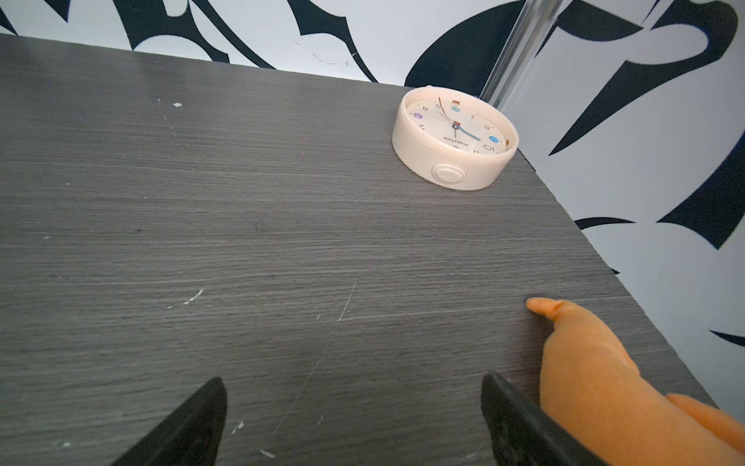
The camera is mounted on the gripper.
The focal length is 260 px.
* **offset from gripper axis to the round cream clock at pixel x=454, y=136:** Right: 9 centimeters, up: 5 centimeters
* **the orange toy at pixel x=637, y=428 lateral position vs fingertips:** Right: 11 centimeters
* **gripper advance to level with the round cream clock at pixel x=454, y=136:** 22 centimeters
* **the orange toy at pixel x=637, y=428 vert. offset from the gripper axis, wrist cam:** Down: 3 centimeters
